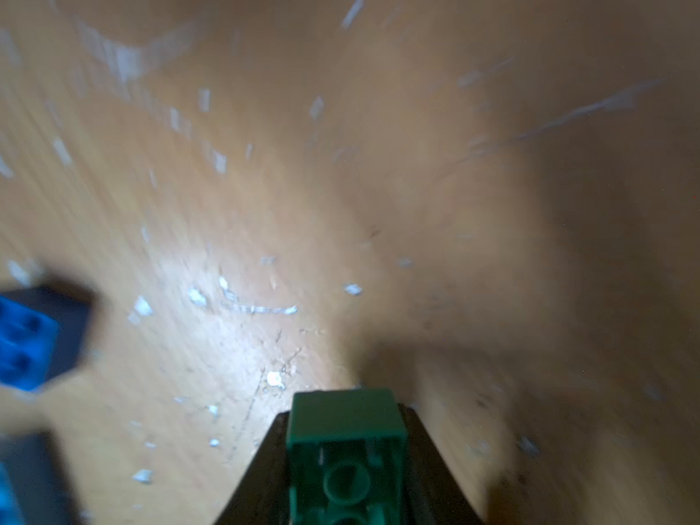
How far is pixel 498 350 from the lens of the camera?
5.14 inches

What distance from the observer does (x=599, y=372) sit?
13.2 cm

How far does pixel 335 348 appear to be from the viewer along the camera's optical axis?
0.130 m

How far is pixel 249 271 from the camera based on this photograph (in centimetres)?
12.6

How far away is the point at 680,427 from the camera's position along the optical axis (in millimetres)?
135

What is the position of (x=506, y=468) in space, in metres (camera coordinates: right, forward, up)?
(0.070, 0.136, -0.086)

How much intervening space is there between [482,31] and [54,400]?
0.241 meters

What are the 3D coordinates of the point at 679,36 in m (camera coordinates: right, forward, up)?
(0.128, 0.120, 0.082)

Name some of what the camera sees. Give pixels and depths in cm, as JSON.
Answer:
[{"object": "green brick", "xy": [342, 436], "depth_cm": 7.3}]

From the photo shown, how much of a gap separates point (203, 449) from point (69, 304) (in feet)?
0.275

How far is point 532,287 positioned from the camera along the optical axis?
12.8 cm

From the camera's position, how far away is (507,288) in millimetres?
128

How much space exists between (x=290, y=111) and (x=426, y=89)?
0.056 m

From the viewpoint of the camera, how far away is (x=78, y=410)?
0.132 metres

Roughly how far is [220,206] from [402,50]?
9.6 cm
